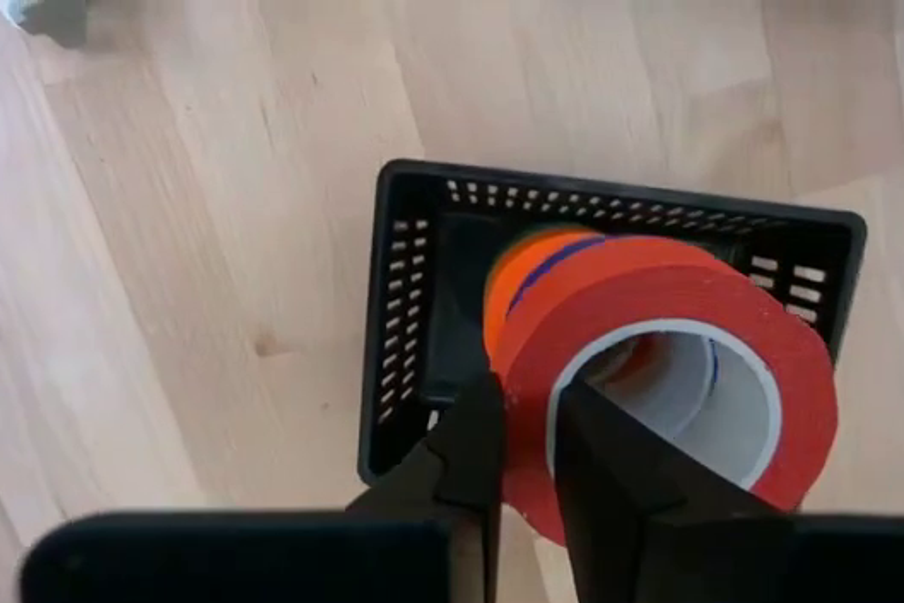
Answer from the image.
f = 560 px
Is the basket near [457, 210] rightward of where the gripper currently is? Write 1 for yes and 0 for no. 0
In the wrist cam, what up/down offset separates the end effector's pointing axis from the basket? 0.5 in up
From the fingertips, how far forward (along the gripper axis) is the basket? 5.0 in
